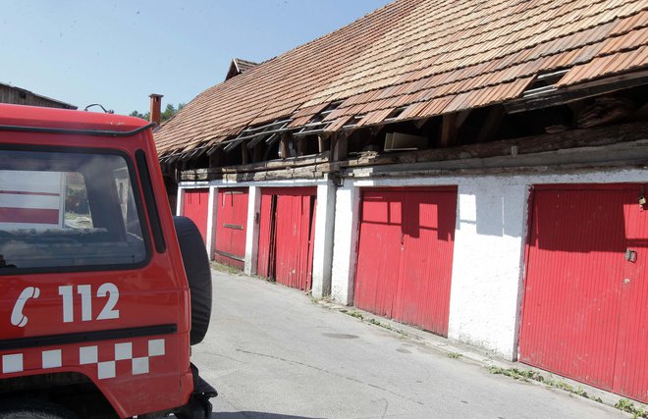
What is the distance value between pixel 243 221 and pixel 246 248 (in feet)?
2.95

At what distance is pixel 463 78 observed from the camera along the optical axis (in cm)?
686

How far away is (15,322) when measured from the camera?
2229mm

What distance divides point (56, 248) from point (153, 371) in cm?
74

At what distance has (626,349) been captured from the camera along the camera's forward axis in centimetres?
505

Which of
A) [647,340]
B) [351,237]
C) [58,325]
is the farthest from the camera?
[351,237]

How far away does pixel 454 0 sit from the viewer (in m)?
10.1

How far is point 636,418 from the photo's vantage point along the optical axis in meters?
4.61

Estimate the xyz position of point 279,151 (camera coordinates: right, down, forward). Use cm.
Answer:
(-102, -132, 1184)

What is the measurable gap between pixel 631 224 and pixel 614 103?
1241 mm

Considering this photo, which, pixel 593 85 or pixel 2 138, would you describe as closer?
pixel 2 138

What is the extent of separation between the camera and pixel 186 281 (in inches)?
101

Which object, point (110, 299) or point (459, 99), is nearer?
point (110, 299)

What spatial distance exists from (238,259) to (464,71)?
28.0 ft

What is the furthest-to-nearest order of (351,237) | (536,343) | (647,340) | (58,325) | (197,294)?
(351,237), (536,343), (647,340), (197,294), (58,325)

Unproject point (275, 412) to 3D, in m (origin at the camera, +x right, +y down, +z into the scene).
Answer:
(-0.40, 1.65, 4.22)

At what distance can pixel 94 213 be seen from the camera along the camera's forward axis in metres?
2.66

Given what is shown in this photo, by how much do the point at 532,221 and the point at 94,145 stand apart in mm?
5147

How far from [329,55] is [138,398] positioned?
12111 millimetres

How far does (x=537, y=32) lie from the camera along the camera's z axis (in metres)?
6.62

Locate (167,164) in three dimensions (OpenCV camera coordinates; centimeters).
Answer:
(-534, -154, 1772)

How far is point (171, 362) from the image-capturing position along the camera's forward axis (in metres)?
2.53

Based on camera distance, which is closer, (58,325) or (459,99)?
(58,325)
